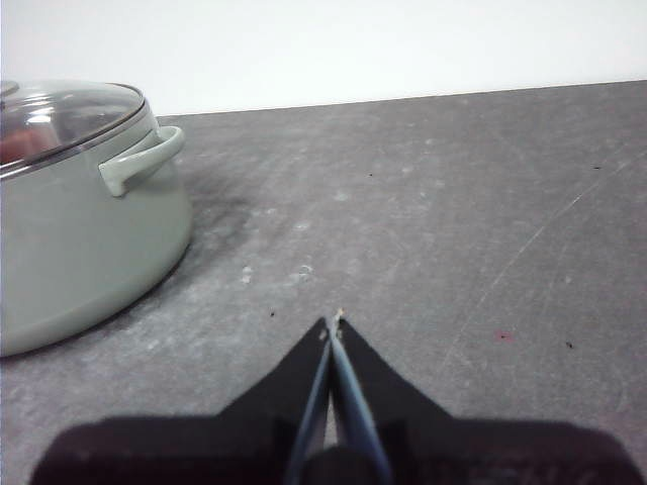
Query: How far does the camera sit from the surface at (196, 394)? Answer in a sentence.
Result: The surface at (196, 394) lies at roughly 283 millimeters from the camera.
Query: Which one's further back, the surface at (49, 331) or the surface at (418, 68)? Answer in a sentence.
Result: Of the surface at (49, 331) and the surface at (418, 68), the one farther from the camera is the surface at (418, 68).
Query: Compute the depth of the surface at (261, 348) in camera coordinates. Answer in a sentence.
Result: From where the picture was taken, the surface at (261, 348) is about 309 millimeters away.
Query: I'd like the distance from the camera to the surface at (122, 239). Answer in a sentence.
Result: The surface at (122, 239) has a depth from the camera of 327 millimeters.
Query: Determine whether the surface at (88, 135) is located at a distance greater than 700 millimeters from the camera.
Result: No
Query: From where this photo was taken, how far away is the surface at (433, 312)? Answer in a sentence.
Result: The distance from the camera to the surface at (433, 312) is 312 millimeters.
